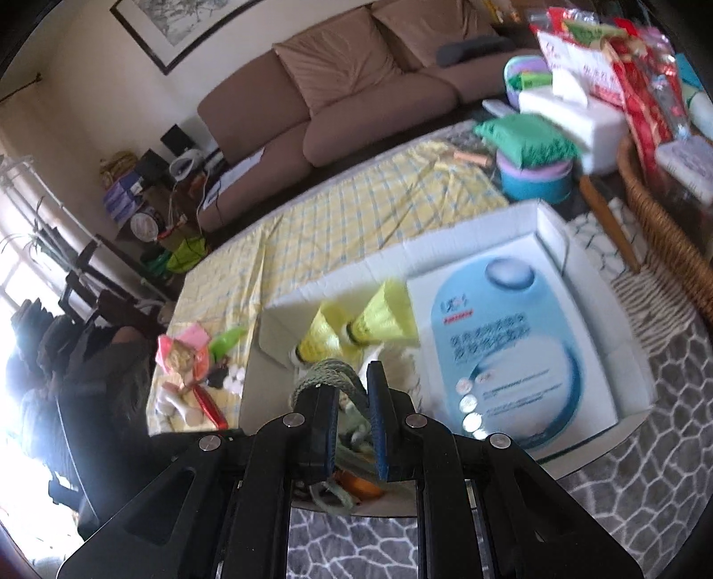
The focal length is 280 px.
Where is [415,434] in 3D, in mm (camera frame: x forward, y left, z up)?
(72, -19, -41)

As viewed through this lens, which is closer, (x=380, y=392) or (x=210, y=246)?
(x=380, y=392)

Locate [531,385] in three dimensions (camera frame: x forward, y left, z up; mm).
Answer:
(152, -124, -62)

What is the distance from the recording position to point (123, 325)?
81.5 cm

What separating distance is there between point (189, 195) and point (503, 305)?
1.349 meters

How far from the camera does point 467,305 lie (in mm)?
209

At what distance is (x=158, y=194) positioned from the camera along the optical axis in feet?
4.654

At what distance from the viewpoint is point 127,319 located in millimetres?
807

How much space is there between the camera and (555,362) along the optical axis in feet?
0.491

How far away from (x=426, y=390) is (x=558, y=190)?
280 millimetres

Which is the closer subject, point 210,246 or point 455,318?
point 455,318

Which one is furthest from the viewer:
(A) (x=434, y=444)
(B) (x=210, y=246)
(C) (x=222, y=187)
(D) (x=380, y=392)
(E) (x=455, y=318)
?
(B) (x=210, y=246)

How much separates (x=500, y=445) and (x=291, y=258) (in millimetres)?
425

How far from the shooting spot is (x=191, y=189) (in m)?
1.114

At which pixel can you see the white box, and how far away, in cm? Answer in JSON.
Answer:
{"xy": [552, 231], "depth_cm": 18.1}

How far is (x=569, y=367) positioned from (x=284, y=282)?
0.381 m

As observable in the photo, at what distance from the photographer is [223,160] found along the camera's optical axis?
1.408 m

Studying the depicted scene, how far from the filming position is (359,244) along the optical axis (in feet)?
1.253

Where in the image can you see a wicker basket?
(668, 231)

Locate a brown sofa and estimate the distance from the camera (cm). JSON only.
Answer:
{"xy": [357, 84], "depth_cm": 102.3}
